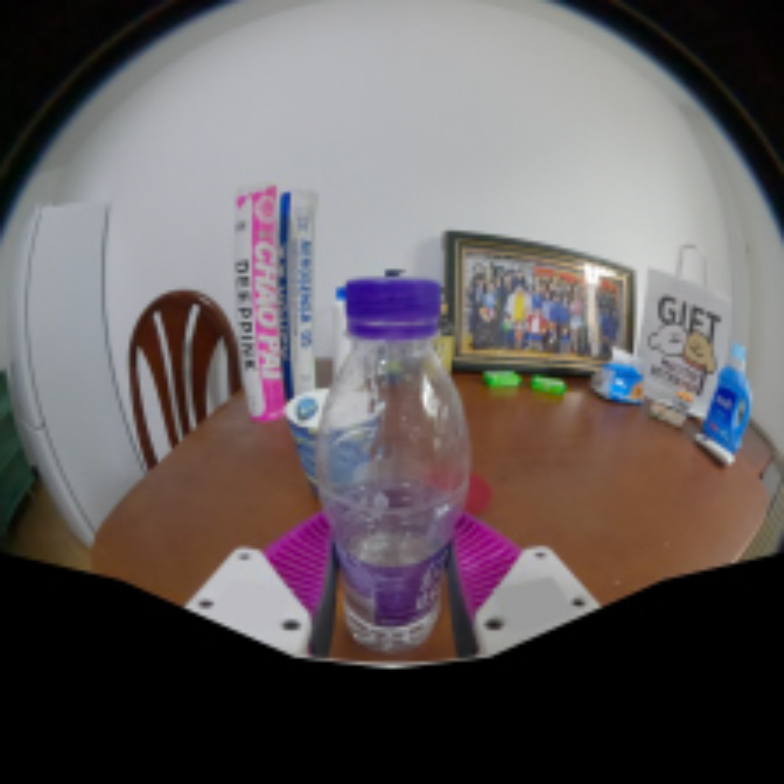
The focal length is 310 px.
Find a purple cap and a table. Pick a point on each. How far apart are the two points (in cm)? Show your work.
Purple cap: at (390, 309), depth: about 8.5 cm
Table: at (596, 474), depth: about 35.2 cm
Difference in the image plane: about 32.2 cm
Depth difference = 35.2 - 8.5 = 26.7 cm
Straight-line distance = sqrt(difference in the image plane^2 + depth difference^2) = sqrt(32.2^2 + 26.7^2) = 41.8 cm
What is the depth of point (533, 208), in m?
0.65
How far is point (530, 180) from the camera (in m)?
0.62
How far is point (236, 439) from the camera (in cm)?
42.1
